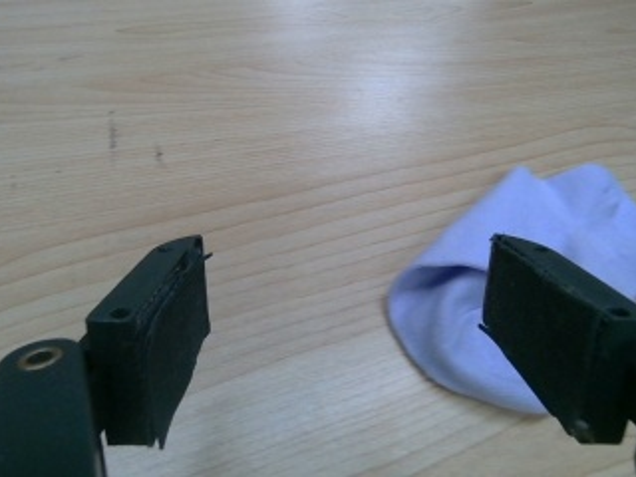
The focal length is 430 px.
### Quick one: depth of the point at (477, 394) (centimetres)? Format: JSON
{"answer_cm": 15.0}

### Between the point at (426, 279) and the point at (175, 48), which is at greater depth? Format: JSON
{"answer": "point at (175, 48)"}

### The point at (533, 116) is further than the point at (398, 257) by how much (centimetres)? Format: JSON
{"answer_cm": 7.7}

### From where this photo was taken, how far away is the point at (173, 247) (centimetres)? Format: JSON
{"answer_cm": 9.2}

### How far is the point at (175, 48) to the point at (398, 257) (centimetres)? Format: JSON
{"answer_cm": 18.8}

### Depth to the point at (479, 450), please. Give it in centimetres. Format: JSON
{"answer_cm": 14.4}

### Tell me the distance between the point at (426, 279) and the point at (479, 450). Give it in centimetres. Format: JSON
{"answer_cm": 6.1}

